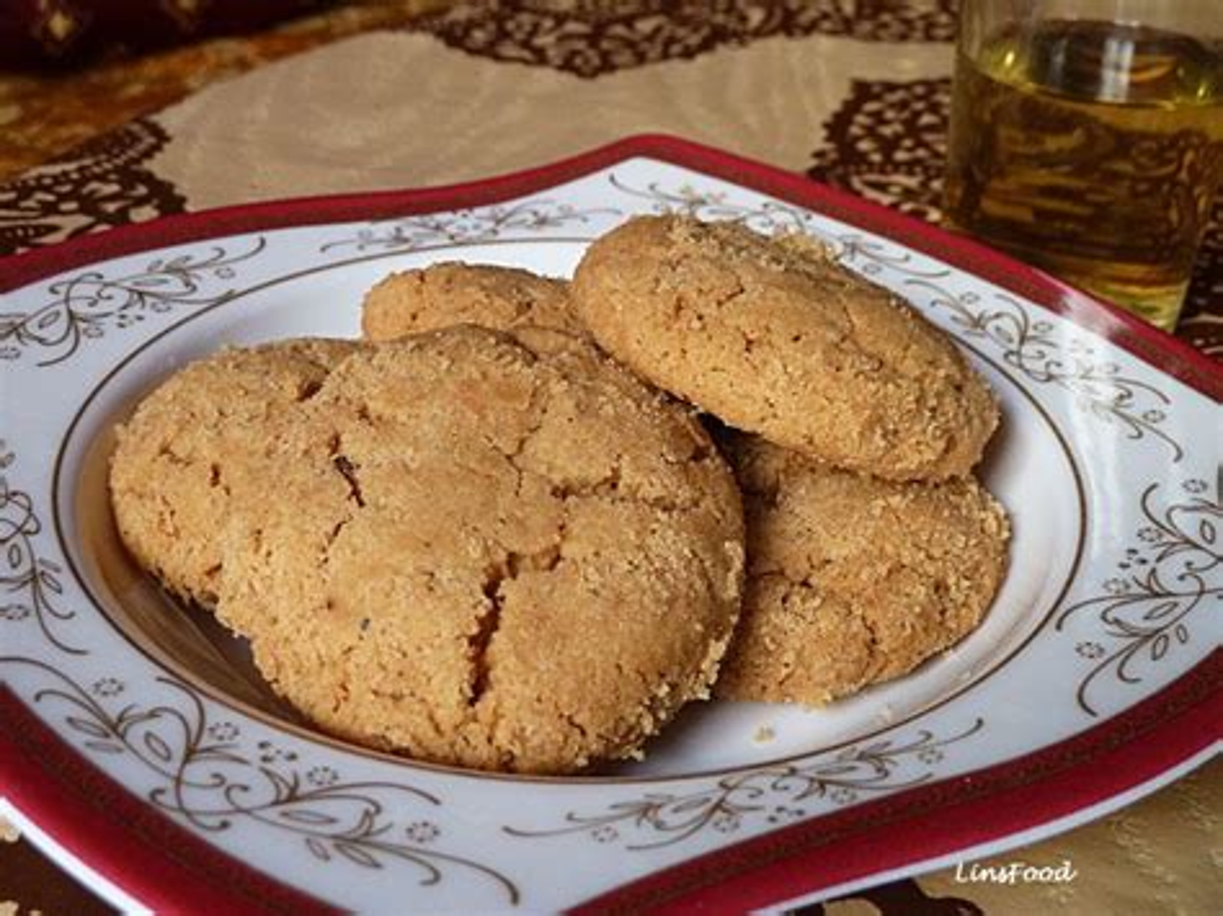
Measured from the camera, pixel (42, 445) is 35.8 cm away.
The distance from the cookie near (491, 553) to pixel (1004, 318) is 13.3 cm.
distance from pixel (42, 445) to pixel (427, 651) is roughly 8.5 cm
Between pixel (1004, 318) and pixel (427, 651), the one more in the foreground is pixel (427, 651).
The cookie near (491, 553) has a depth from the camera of 31.7 cm.
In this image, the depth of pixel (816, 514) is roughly 35.8 cm.
